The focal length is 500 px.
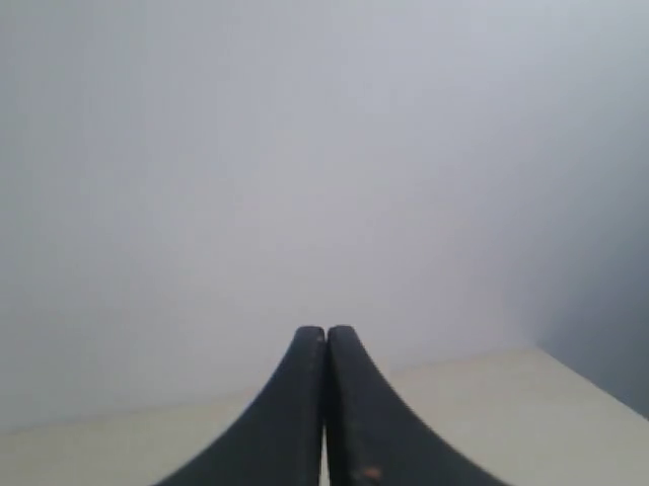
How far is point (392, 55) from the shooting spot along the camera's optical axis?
0.595 metres

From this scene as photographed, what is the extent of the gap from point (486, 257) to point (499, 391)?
0.172m

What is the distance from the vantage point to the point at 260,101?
58.9 cm

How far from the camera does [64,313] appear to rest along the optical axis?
629mm

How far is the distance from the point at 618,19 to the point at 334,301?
1.637 ft

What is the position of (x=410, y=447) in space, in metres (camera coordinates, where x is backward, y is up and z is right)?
(-0.070, -0.031, 0.012)

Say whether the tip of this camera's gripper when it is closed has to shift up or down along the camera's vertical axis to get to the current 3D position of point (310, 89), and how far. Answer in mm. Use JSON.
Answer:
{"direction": "up", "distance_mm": 194}

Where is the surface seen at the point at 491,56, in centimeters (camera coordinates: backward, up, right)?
(-61.1, 20.7, 20.4)

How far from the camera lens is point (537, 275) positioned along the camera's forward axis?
69.9 centimetres

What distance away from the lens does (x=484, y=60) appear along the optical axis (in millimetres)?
611

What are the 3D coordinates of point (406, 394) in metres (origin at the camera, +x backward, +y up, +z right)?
(-0.648, -0.218, 0.107)

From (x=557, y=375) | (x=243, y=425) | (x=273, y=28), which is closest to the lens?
(x=243, y=425)

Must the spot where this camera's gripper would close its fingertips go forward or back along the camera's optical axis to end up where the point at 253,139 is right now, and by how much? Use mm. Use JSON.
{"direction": "forward", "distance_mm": 481}

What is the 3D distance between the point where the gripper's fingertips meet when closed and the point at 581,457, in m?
0.493

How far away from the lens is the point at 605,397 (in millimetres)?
595

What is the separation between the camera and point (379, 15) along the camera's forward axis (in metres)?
0.581

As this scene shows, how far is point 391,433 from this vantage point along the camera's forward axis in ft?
0.242

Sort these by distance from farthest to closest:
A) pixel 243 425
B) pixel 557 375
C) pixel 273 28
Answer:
1. pixel 557 375
2. pixel 273 28
3. pixel 243 425

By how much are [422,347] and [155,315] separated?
1.190ft

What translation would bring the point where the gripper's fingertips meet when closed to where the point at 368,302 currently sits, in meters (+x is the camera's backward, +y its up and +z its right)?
(-0.557, -0.072, 0.062)

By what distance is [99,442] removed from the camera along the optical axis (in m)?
0.620

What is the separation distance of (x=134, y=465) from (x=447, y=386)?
39.0 cm

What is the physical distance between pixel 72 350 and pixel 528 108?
2.146 ft

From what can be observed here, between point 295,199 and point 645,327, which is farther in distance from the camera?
point 645,327

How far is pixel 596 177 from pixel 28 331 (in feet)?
2.491

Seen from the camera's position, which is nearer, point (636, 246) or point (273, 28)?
point (273, 28)

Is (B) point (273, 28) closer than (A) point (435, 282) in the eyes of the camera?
Yes
